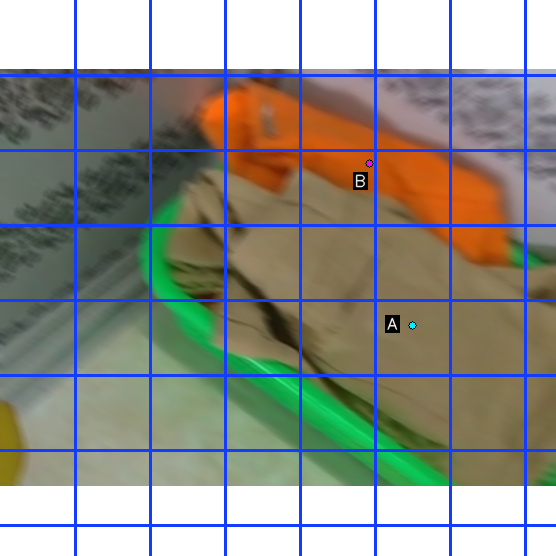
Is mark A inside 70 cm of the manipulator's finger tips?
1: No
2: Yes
2
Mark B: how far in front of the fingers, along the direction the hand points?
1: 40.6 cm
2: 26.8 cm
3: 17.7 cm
1
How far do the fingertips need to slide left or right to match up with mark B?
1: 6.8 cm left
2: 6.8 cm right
2
